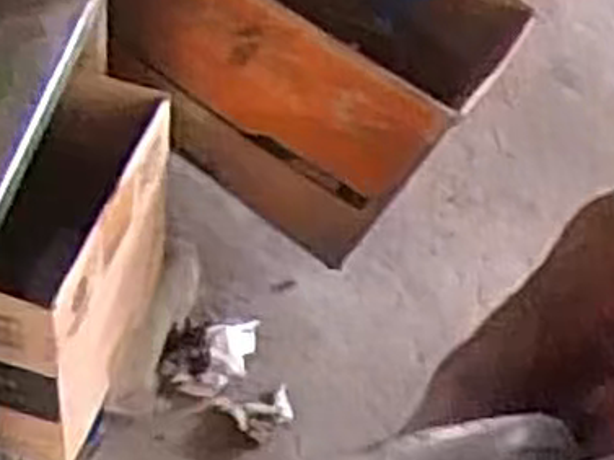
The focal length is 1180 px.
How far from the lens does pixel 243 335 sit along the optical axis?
1.377m

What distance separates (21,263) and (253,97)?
29.8 cm

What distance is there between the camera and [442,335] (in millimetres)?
1467

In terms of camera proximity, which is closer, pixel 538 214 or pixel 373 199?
pixel 373 199

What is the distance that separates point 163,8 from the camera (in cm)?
118.3

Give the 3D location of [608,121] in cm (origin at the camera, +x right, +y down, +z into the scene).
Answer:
(43.1, -15.7, 174.1)

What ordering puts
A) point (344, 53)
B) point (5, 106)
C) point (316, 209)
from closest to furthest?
point (5, 106) < point (344, 53) < point (316, 209)

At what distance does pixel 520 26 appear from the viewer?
53.12 inches

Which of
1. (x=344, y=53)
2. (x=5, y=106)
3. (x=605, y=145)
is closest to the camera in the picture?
(x=5, y=106)

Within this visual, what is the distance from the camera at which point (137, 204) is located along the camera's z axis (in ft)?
3.391

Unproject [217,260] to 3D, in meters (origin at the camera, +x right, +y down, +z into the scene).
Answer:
(-0.109, 0.037, 1.444)

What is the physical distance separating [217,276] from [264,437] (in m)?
0.207

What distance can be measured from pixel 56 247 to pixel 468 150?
2.228ft

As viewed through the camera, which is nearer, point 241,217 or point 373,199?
point 373,199

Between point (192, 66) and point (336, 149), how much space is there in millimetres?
174

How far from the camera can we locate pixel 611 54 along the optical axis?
5.830 ft

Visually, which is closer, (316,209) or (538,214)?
(316,209)

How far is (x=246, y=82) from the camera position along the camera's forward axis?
1.223m

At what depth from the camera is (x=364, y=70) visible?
1.175 metres

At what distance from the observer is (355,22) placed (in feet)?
4.406

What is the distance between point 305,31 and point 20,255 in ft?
1.162

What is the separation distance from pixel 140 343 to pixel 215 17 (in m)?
0.413

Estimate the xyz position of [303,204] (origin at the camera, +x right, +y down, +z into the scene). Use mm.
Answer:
(-4, -28, 1312)
